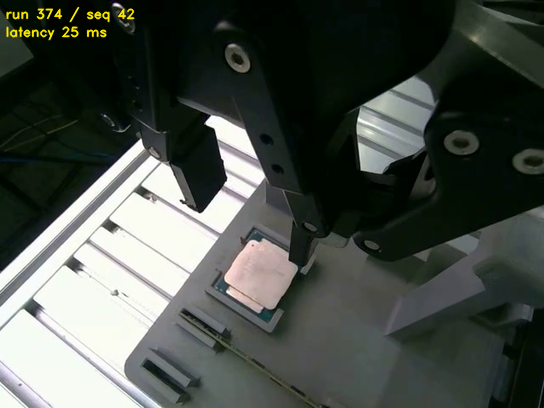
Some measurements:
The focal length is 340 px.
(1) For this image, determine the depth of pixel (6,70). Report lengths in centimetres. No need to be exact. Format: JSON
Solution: {"estimate_cm": 108}
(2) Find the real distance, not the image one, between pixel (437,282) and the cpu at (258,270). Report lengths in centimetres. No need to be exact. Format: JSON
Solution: {"estimate_cm": 12}
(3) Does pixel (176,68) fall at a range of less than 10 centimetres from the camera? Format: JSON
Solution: {"estimate": true}
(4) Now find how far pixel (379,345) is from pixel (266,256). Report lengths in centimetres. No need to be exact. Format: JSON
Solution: {"estimate_cm": 10}
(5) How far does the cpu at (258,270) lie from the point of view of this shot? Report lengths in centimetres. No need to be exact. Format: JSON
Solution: {"estimate_cm": 24}
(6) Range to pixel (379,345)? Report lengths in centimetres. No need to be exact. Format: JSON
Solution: {"estimate_cm": 23}
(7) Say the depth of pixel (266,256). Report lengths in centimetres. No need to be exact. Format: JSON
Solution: {"estimate_cm": 25}
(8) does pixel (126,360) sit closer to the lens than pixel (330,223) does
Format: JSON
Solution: {"estimate": false}
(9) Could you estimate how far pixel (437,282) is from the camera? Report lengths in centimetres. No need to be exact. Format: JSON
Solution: {"estimate_cm": 19}
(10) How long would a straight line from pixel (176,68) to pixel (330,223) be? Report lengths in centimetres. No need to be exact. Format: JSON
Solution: {"estimate_cm": 6}
